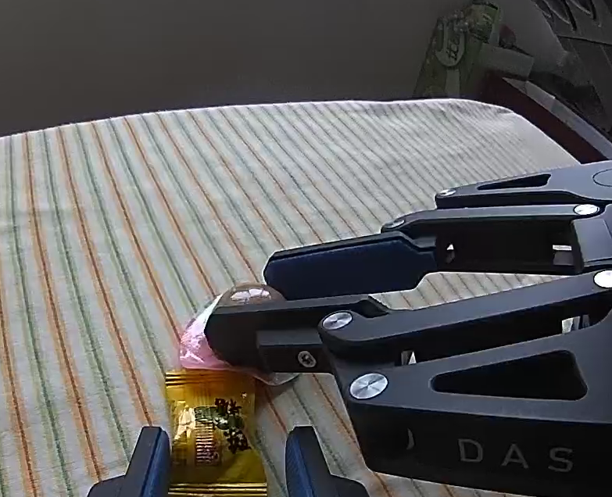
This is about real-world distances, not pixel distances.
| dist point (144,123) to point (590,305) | 24.0 cm |
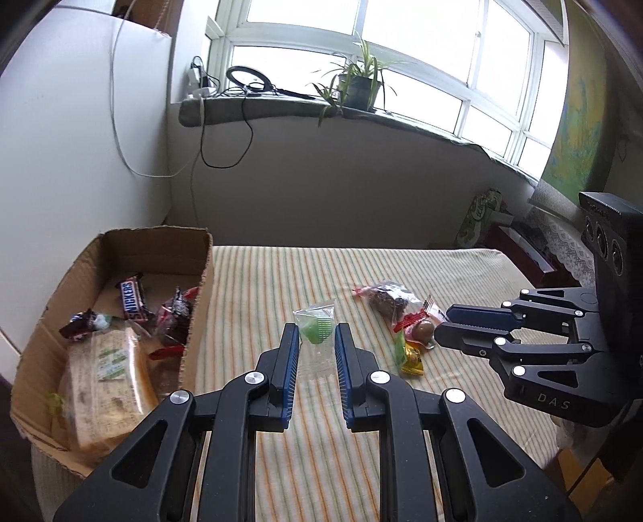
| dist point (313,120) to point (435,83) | 122.4 cm |
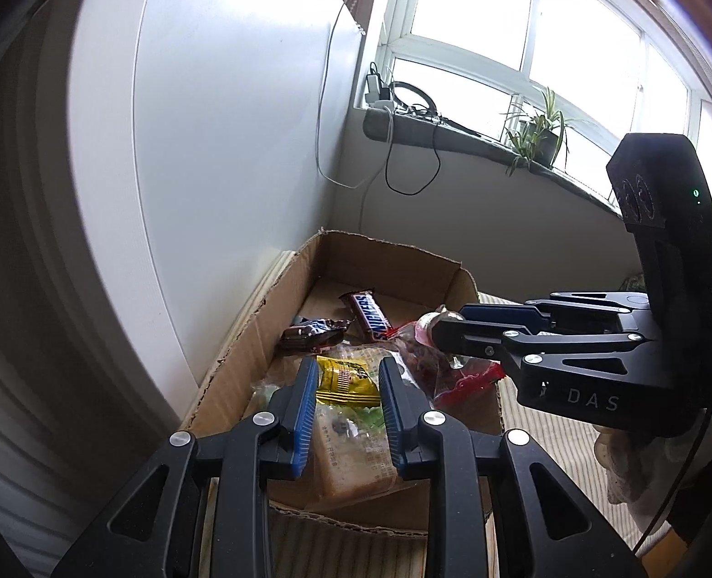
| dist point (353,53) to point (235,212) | 50.8 cm |
